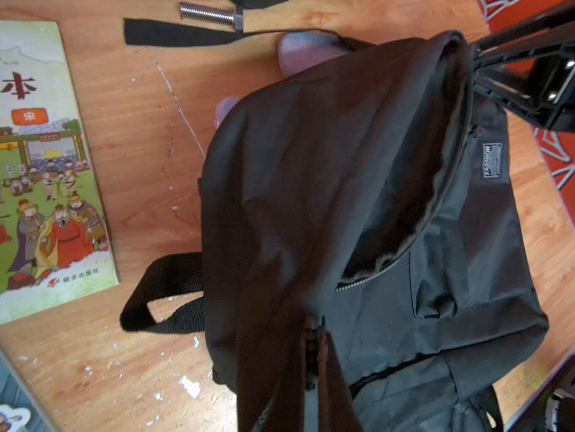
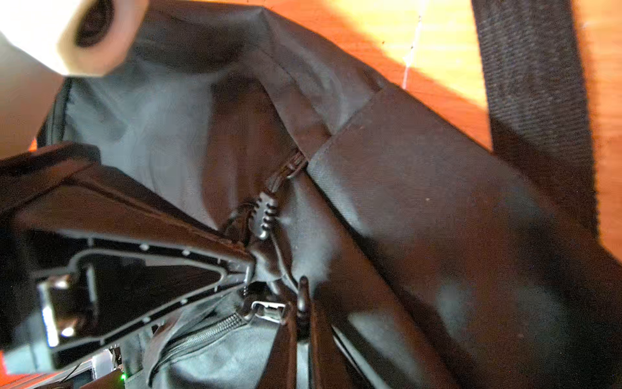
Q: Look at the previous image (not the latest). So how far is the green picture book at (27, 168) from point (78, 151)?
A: ~1.4 inches
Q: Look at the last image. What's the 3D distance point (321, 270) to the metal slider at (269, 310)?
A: ~1.8 inches
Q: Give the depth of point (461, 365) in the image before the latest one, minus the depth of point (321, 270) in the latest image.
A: 5.8 inches
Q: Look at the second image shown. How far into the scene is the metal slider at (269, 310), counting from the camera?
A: ~5.1 inches
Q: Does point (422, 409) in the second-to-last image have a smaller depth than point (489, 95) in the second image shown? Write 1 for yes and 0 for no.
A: 0
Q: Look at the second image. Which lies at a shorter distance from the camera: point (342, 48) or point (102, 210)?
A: point (102, 210)
